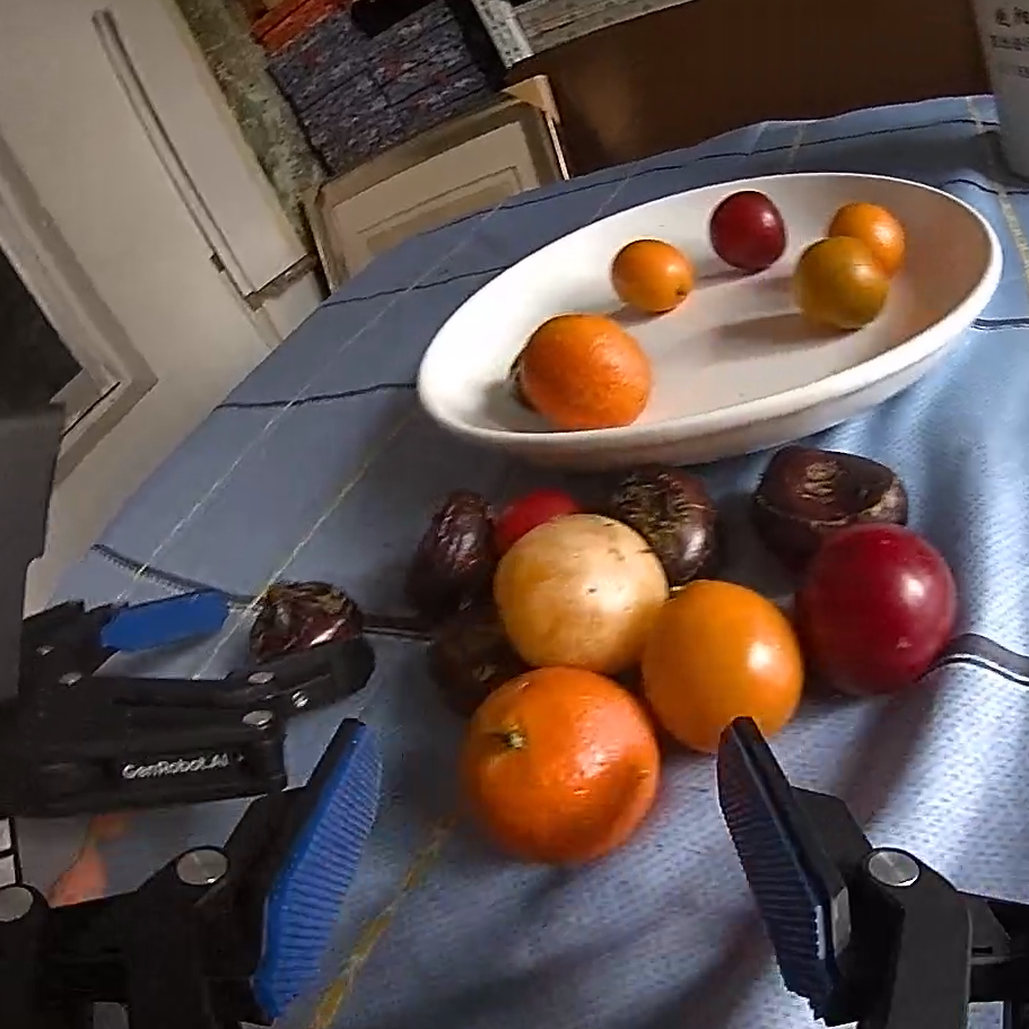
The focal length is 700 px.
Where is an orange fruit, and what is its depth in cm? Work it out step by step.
Position in the image: (561, 751)
Edge pixels: (460, 765), (659, 765)
Apparent size = 659 - 460 = 199 px
True size ~ 4.2 cm
Depth = focal length * true size / apparent size = 700 * 4.2 / 199 = 14.8 cm
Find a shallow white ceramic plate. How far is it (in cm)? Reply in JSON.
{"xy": [744, 374], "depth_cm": 25.5}
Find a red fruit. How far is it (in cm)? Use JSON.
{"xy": [875, 598], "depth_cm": 13.5}
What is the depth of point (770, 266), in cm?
31.4
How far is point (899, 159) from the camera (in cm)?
38.8
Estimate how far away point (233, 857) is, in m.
0.077
